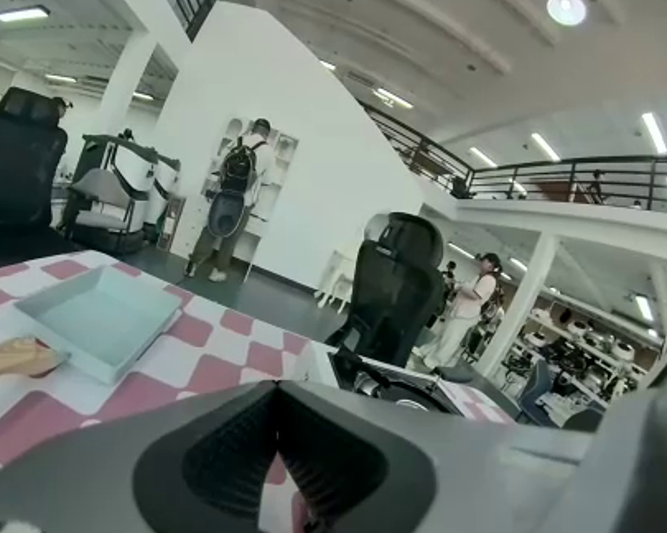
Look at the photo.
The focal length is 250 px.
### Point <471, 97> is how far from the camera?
480.3 centimeters.

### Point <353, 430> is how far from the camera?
6.9 centimeters.

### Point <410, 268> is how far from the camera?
88.2 centimeters.

